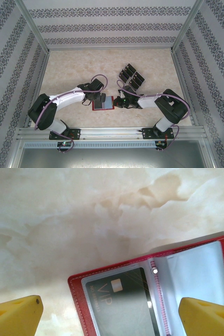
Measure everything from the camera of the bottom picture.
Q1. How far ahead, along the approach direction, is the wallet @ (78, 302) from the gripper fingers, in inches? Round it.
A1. Something like 1in.

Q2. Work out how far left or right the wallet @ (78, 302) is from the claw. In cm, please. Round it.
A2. It comes to 3cm to the left.

